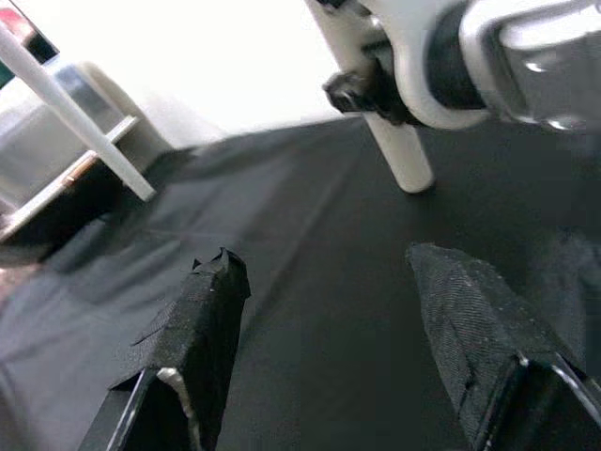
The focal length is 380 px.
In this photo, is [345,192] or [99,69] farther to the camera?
[99,69]

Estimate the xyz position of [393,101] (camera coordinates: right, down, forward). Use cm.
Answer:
(5.4, -7.3, 22.5)

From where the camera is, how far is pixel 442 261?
0.086m

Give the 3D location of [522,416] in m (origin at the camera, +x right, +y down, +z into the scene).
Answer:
(0.036, 0.031, 0.061)

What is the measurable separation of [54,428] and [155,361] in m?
0.444

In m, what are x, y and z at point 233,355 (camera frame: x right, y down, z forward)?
(-0.016, 0.030, 0.087)

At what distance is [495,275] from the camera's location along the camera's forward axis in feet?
0.248

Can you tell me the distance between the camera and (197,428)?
67 mm

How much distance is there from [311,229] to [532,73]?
0.268 metres

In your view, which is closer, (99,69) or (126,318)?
(126,318)

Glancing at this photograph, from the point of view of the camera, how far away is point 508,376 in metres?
0.060

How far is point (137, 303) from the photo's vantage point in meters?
0.481

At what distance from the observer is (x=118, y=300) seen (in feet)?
1.670

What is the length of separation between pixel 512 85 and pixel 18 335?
0.718 m

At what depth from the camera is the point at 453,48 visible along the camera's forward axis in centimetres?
16.9

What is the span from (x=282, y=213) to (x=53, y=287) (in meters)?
0.483

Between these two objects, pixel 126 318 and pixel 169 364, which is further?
pixel 126 318

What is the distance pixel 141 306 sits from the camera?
0.468m

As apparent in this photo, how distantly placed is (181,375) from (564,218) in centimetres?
27.6

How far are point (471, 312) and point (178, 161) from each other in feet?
2.637

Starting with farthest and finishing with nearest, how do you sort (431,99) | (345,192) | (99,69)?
(99,69) > (345,192) > (431,99)

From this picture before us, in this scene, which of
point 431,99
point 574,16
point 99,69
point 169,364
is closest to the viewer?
point 169,364

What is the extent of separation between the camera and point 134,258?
57.8 centimetres
